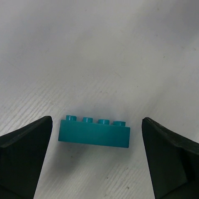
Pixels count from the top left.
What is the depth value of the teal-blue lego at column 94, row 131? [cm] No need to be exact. 16 centimeters
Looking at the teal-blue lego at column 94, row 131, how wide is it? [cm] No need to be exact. 2 centimeters
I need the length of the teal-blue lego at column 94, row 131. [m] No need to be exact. 0.07 meters
